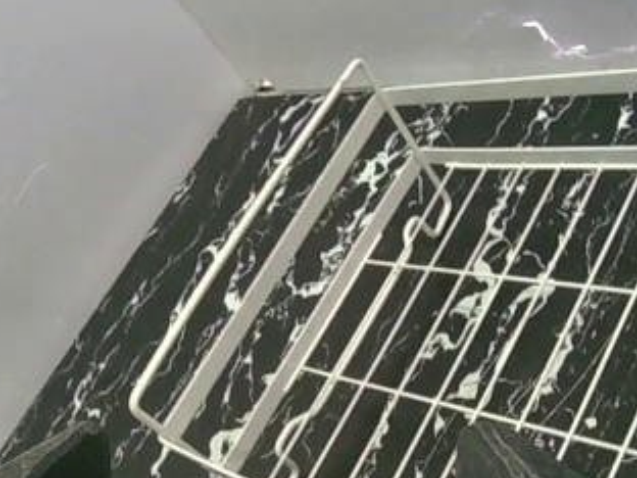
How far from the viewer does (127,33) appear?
31.51 inches

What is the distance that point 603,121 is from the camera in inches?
21.93

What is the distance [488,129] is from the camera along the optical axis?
24.26 inches

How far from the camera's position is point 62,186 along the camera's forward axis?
767mm

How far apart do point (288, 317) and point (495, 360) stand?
0.18 meters

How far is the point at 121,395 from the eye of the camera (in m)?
0.66

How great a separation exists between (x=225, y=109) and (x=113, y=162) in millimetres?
140

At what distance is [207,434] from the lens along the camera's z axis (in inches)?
22.55

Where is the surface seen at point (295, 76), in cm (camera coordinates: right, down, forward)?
(-2.3, -16.0, 83.5)

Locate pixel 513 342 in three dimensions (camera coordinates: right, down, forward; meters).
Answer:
(0.117, 0.062, 0.477)

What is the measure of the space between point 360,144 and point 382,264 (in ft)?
0.34

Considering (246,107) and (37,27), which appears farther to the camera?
(246,107)

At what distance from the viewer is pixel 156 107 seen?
829mm

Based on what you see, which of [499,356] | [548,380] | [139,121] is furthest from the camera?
[139,121]

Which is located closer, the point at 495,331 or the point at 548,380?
the point at 548,380

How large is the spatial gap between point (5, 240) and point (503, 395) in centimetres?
48.5

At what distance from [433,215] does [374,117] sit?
100 millimetres

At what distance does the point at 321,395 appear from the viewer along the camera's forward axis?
1.592ft

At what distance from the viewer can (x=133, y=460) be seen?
0.60m

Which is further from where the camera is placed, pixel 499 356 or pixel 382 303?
pixel 382 303

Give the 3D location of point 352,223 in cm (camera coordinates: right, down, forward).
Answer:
(2.6, -1.1, 63.3)

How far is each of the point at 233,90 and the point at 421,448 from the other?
1.730 ft

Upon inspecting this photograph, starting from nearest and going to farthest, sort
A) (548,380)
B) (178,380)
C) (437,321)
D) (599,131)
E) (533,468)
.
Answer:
(533,468)
(548,380)
(437,321)
(599,131)
(178,380)
